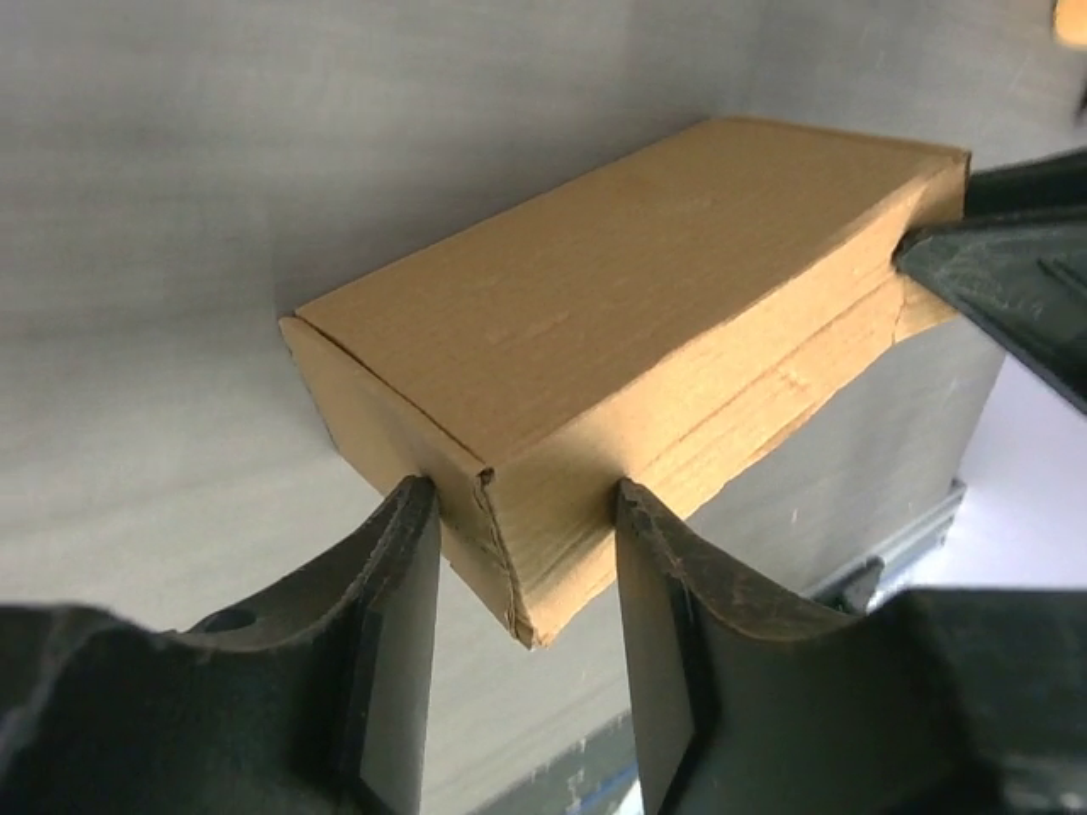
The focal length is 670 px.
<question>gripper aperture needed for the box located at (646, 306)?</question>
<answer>The span of the box located at (646, 306) from edge to edge is 10.3 centimetres.</answer>
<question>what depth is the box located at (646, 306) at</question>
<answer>The range from the camera to the box located at (646, 306) is 15.6 centimetres.</answer>
